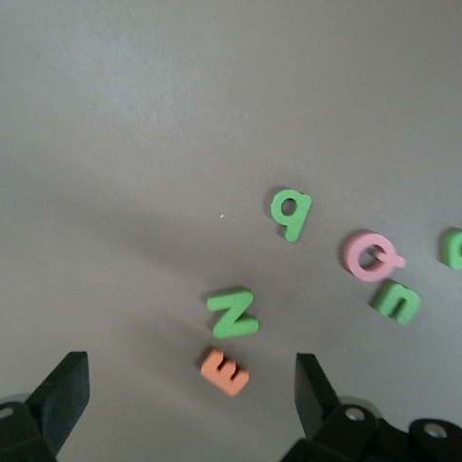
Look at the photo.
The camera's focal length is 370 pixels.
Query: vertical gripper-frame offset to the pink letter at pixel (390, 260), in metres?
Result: 0.038 m up
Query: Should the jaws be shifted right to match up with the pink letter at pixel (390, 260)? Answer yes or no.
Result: yes
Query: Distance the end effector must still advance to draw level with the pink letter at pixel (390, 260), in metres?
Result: about 0.088 m
